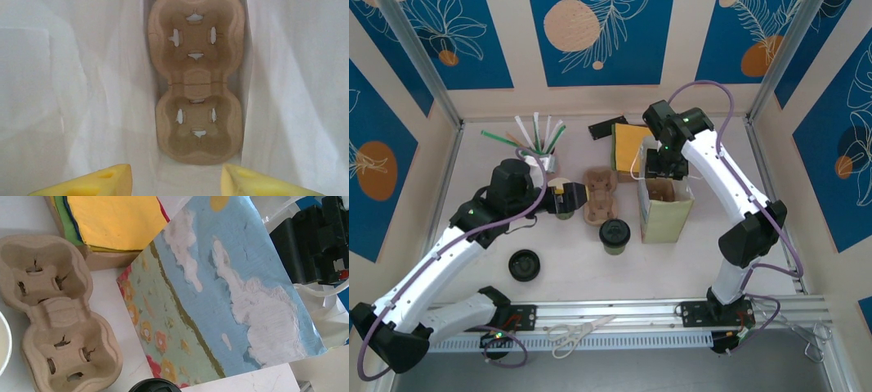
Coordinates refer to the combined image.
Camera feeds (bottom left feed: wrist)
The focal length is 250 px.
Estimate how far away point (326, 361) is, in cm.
69.8
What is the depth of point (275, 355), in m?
0.248
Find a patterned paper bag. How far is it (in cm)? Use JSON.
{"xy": [224, 283], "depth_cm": 26.7}
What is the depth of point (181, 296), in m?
0.320
